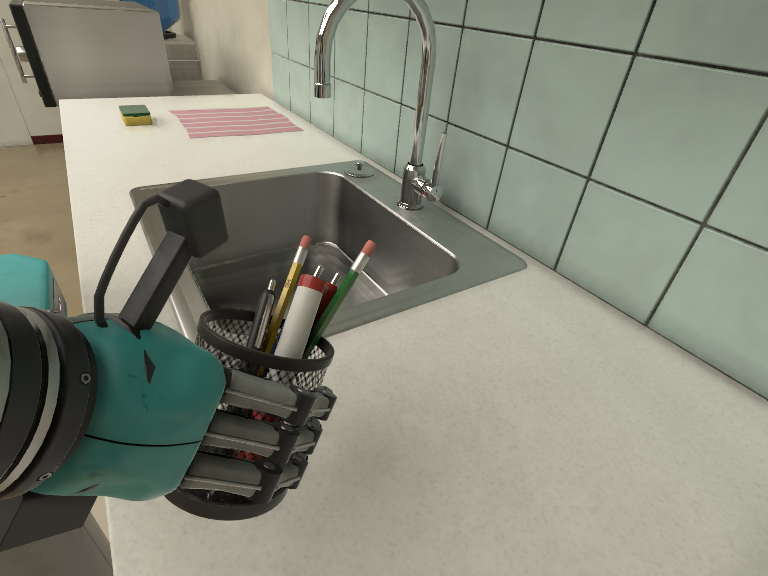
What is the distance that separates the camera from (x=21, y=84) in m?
3.24

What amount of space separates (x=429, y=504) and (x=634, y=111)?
49.5 centimetres

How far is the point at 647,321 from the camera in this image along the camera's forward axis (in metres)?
0.56

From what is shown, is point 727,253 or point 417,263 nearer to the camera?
point 727,253

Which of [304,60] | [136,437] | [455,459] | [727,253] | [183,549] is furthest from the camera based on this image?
[304,60]

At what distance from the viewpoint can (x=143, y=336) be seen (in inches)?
6.18

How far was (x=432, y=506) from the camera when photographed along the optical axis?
34.0 centimetres

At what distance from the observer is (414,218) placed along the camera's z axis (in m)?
0.78

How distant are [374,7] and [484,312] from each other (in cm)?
69.8

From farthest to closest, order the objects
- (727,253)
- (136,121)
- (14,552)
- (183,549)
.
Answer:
(136,121), (14,552), (727,253), (183,549)

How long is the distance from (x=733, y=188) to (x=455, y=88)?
451mm

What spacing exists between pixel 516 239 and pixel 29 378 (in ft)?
2.22

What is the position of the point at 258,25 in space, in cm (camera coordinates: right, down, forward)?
(-42.3, -88.5, 141.3)

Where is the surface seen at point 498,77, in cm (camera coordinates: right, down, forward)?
(17.8, -32.7, 65.1)

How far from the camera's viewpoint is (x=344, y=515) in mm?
328

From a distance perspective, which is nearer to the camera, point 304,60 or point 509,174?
point 509,174

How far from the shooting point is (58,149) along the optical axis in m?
3.42

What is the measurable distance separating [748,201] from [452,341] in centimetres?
34.0

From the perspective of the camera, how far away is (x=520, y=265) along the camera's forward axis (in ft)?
2.17

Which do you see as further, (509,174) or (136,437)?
(509,174)

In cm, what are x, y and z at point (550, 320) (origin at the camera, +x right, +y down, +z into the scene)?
(22.2, 4.3, 55.8)

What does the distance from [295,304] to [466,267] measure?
1.399ft

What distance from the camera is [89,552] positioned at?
2.120ft
